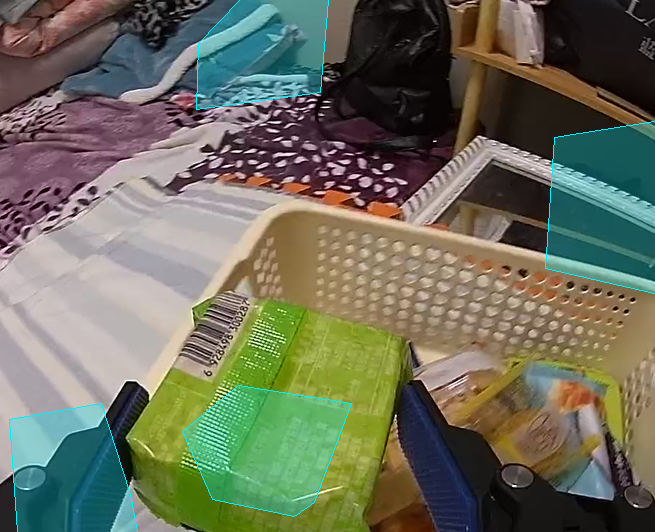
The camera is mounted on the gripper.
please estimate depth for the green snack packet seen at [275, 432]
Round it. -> 9 cm
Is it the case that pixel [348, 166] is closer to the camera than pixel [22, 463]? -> No
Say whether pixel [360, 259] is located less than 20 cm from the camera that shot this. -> No
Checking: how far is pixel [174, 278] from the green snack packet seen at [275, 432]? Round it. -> 33 cm
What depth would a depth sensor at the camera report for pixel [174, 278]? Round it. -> 39 cm
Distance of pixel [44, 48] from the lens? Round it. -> 90 cm
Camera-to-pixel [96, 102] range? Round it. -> 89 cm
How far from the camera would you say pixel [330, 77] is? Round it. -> 93 cm
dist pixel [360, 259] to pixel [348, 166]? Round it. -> 46 cm
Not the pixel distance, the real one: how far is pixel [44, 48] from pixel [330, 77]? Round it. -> 76 cm
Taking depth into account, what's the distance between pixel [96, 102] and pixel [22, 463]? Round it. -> 90 cm
